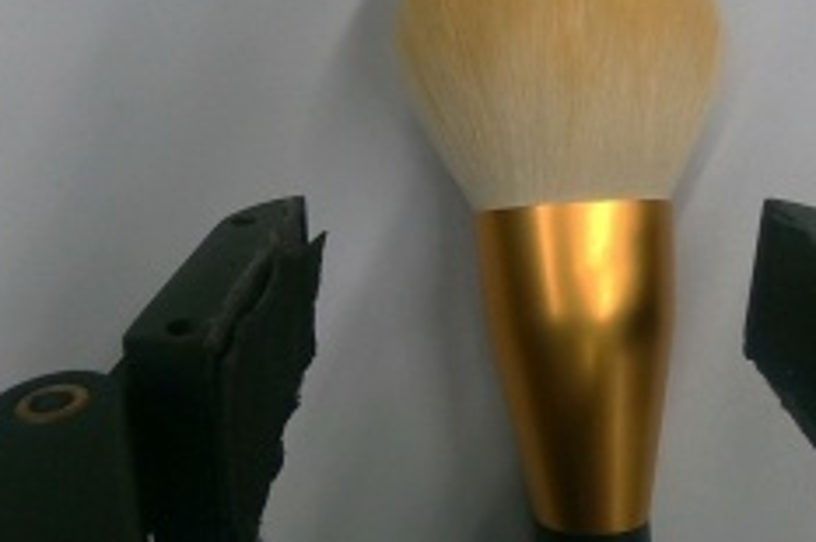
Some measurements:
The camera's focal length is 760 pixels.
Operator: Would the gripper, opening to 3.8cm, be wide enough for the gold ferrule?
a) Yes b) No
Robot: a)
Operator: How must the makeup brush at (555, 15) translate in the camera frame (left/right, up/down, forward/back) to arrive where the gold ferrule at (576, 257) is?
a) 0.4cm to the right, then 3.2cm down, then 0.7cm forward b) 0.4cm to the right, then 3.2cm up, then 0.7cm forward
Robot: a)
